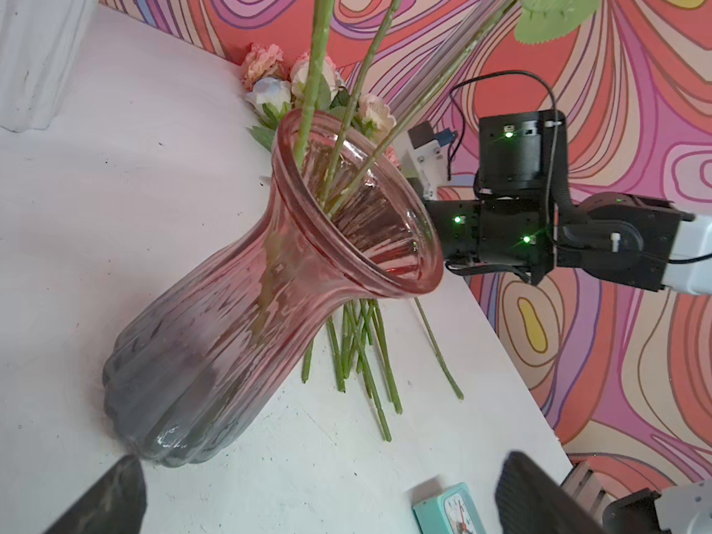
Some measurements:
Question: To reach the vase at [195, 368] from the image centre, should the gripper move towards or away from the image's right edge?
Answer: Away from

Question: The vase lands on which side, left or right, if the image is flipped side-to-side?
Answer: Right

